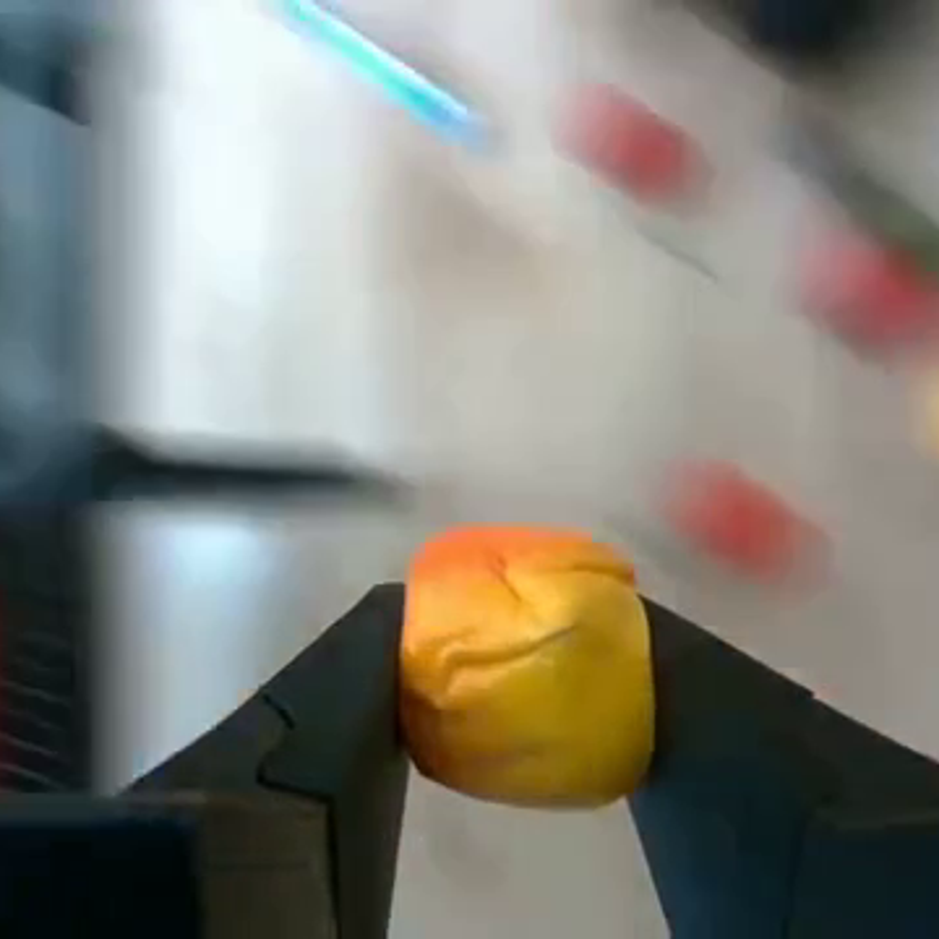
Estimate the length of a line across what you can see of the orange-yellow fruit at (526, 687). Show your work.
Physical span ≈ 2.9 cm
Endpoints: (526, 528), (526, 807)
Span in pixels = 807 − 528 = 279 px
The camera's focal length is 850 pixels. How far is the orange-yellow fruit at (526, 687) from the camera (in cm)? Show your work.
Depth = focal length × physical span ÷ span in pixels = 850 × 2.9 ÷ 279 = 8.8 cm
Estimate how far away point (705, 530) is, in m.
0.251
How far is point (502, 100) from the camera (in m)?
0.308
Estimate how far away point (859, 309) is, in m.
0.226
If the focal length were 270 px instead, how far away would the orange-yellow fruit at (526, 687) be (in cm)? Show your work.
Depth = focal length × physical span ÷ span in pixels = 270 × 2.9 ÷ 279 = 2.8 cm
